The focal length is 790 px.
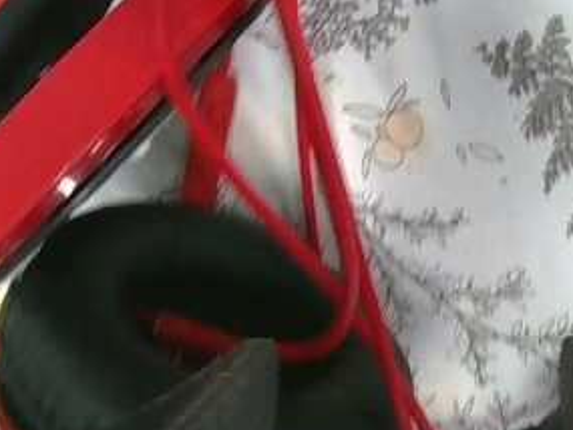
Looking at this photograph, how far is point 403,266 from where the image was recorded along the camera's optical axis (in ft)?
0.70

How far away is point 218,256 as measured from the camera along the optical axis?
18.3cm

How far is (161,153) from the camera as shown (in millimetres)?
223

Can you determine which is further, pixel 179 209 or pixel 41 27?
pixel 179 209

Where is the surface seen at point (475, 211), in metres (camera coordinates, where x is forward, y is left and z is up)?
(0.204, -0.050, 0.001)

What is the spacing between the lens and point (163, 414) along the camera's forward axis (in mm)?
108

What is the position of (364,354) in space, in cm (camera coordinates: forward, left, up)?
(17.1, -1.7, -3.1)

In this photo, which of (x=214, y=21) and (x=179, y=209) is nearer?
(x=214, y=21)

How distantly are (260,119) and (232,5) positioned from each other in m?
0.07

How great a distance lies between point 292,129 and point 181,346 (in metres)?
0.07

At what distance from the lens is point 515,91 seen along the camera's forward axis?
0.20m

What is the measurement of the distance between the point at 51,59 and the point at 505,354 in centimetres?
13.4

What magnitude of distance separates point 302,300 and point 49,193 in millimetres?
64

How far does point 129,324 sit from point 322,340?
0.130 ft

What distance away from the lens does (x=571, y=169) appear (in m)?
0.20

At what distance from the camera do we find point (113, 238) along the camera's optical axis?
17.3cm

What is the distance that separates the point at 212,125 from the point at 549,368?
0.11m

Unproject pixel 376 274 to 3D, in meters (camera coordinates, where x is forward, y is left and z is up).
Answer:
(0.215, -0.025, -0.016)

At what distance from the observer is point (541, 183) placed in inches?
7.78

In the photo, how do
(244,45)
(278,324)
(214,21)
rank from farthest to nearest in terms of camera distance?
(244,45)
(278,324)
(214,21)

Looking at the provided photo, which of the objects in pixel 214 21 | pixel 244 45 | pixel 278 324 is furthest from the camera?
pixel 244 45

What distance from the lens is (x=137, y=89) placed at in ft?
0.44
